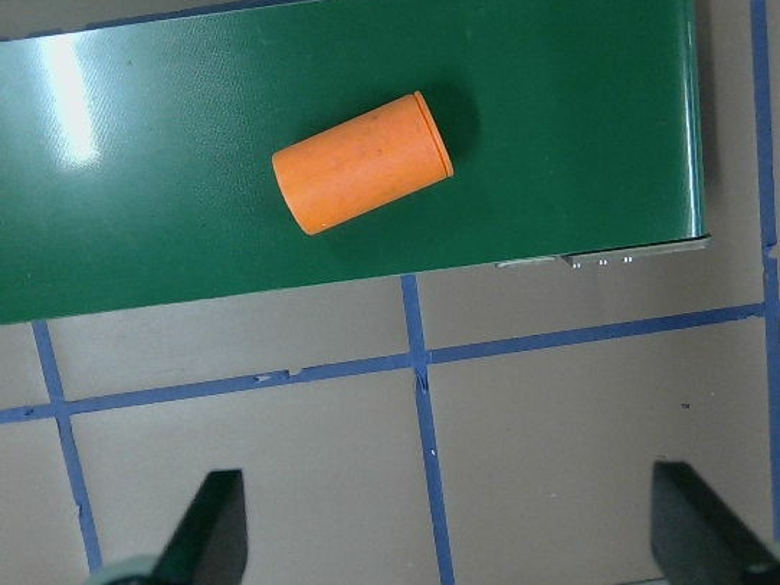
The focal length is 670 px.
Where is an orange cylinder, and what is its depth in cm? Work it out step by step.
Position in the image: (383, 154)
Endpoints: (284, 197), (438, 131)
Size in pixels = sqrt((438 - 284)**2 + (197 - 131)**2) = 168 px
True size ~ 8.3 cm
Distance = focal length * true size / size in pixels = 670 * 8.3 / 168 = 33.1 cm
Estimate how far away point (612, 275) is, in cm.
44.1
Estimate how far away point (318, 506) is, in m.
0.468
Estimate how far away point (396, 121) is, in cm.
33.2
